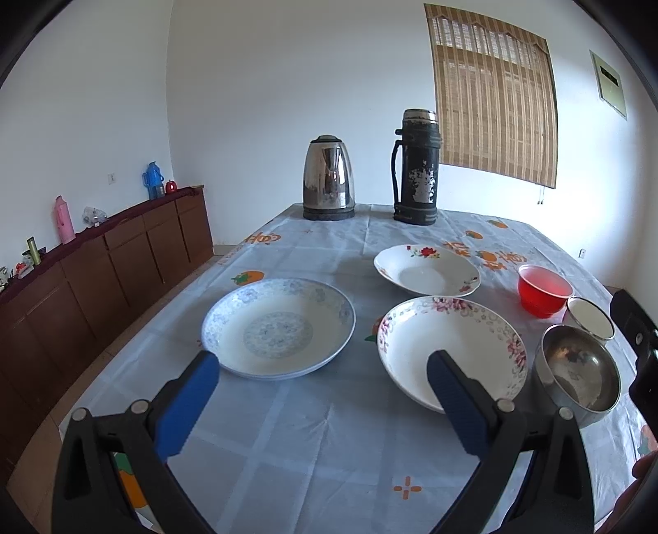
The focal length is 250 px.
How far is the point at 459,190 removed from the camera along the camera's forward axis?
1.683 meters

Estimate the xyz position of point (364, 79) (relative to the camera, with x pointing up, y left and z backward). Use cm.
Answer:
(152.6, -32.8, -143.3)

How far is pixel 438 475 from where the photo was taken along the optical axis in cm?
13.7

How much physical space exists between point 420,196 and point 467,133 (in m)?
1.502

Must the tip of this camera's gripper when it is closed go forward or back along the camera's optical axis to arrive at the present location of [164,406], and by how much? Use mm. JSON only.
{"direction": "back", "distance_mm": 67}

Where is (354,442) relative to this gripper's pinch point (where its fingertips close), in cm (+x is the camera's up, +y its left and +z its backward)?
(-9.9, -2.8, -4.6)

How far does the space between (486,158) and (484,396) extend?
7.037ft

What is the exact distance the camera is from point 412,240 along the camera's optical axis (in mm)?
551

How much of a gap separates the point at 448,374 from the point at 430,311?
231 millimetres

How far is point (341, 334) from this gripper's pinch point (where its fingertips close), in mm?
144

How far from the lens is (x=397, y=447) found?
168mm

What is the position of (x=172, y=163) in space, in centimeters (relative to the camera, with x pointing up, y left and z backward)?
(128.5, 162.4, -216.9)

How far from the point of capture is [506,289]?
356 millimetres

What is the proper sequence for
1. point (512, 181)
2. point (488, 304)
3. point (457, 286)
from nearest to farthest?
point (488, 304)
point (457, 286)
point (512, 181)

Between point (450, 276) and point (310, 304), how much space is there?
245 millimetres

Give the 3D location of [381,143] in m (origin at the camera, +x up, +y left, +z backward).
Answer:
(1.048, -0.451, -1.672)

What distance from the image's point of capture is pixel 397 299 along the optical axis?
1.161ft

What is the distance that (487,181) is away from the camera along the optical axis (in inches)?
61.82

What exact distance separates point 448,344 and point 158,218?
7.186 feet

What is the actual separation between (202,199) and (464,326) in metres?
2.569

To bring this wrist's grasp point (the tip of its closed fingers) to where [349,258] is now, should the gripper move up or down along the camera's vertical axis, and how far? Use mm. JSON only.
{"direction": "up", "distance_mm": 78}

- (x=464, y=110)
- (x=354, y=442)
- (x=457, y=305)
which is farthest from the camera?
(x=464, y=110)

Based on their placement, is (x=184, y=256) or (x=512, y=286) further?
(x=184, y=256)

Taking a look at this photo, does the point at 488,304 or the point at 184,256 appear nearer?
the point at 488,304

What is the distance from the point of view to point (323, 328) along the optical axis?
294 millimetres

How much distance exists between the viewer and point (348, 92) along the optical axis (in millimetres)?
1518

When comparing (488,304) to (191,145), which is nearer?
(488,304)
